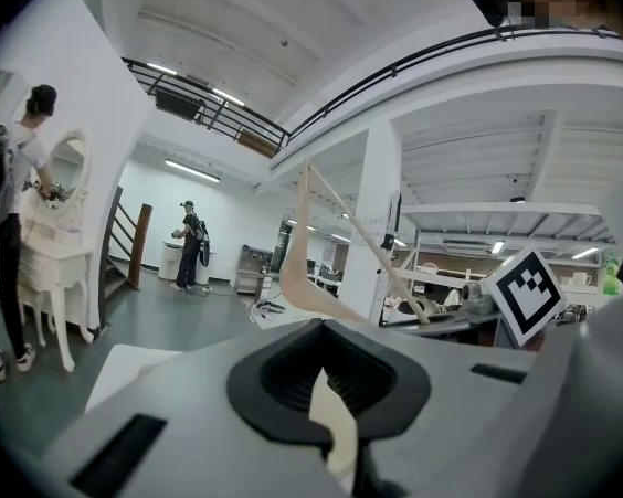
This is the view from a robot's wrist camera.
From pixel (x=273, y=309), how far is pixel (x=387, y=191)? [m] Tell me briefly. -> About 3.55 metres apart.
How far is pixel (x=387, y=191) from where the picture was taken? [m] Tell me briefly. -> Maybe 1.07 metres.
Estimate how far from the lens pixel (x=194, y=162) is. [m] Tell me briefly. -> Depth: 3.06 metres.
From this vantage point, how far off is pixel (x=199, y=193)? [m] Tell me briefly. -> Close to 3.34 metres.
